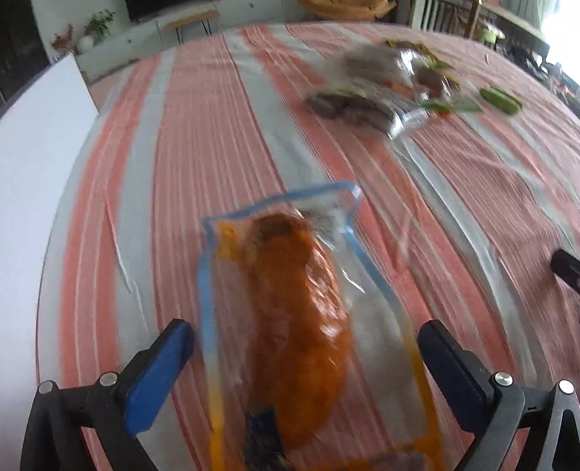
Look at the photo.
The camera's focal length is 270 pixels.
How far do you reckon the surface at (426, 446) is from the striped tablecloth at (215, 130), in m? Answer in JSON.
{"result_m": 0.236}
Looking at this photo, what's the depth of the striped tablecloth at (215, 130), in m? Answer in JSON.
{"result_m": 0.188}
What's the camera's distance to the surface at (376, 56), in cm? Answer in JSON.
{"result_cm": 21.4}
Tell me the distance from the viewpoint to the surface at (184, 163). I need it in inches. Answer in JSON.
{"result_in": 6.7}
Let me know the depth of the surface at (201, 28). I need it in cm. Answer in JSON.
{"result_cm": 175.4}
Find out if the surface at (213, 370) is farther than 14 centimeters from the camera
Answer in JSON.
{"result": false}
